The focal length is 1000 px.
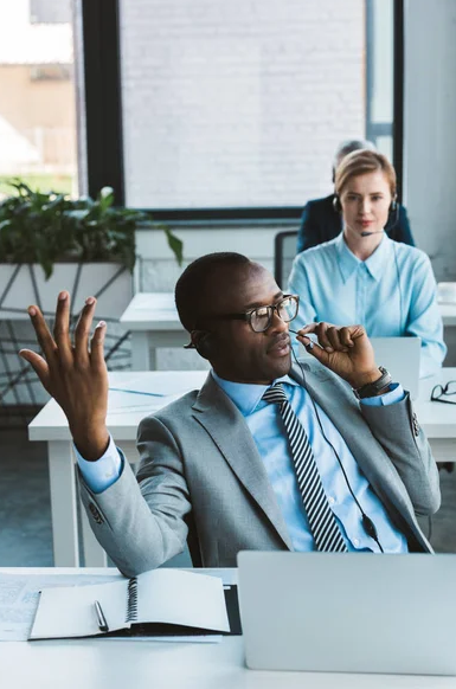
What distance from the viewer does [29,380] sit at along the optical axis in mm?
5062

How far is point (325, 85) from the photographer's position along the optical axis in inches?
194

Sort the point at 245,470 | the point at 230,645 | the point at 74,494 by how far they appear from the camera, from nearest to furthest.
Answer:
the point at 230,645 → the point at 245,470 → the point at 74,494

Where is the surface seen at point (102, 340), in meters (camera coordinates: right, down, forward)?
(-0.15, -0.01, 1.22)

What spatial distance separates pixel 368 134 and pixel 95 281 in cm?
156

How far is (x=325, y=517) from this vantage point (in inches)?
61.4

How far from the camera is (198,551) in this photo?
1.62 m

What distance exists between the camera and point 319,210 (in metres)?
3.90

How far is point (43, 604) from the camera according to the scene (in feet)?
4.45

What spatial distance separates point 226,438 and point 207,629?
39 cm

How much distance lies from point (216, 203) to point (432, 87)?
3.95 feet

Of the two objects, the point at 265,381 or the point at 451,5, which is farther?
the point at 451,5

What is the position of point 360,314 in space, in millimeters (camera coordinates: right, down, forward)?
(397, -90, 2983)

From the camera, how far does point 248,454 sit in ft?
5.18

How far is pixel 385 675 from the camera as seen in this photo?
1.16m

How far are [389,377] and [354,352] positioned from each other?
0.07 meters

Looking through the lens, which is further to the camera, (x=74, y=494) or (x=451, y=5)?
(x=451, y=5)

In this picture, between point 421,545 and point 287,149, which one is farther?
point 287,149

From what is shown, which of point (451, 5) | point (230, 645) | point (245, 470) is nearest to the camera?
point (230, 645)

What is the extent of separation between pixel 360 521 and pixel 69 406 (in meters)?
0.57

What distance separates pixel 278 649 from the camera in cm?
116

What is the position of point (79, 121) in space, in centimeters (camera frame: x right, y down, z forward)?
(-75, -114, 508)

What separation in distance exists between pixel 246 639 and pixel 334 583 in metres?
0.15
